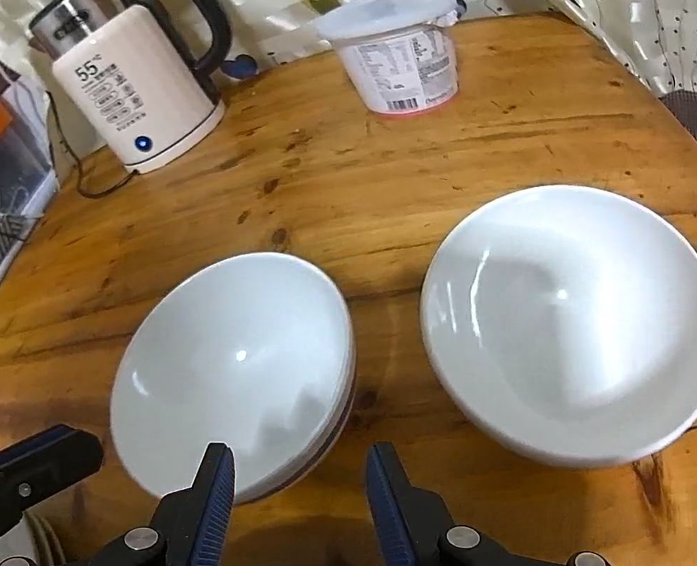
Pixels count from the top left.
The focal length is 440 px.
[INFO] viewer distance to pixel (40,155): 66.6 cm
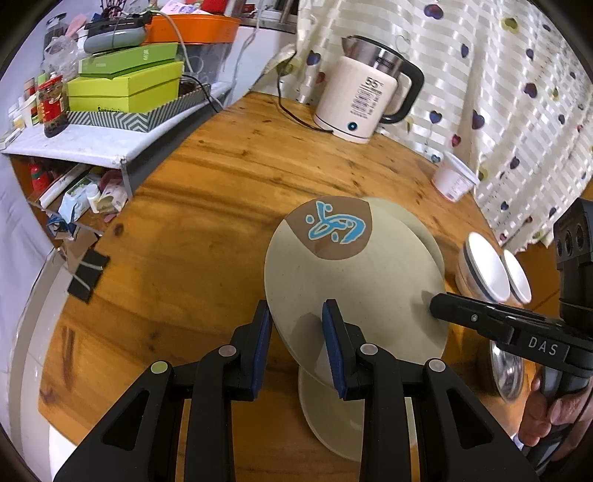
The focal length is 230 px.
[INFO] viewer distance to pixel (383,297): 15.7 cm
